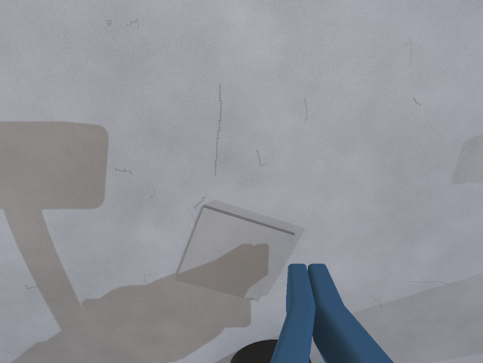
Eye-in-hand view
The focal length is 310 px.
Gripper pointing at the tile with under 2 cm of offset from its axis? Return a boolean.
False

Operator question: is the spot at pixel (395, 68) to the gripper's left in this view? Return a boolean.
False

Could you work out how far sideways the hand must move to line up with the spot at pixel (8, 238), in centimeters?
Left 15.4 cm

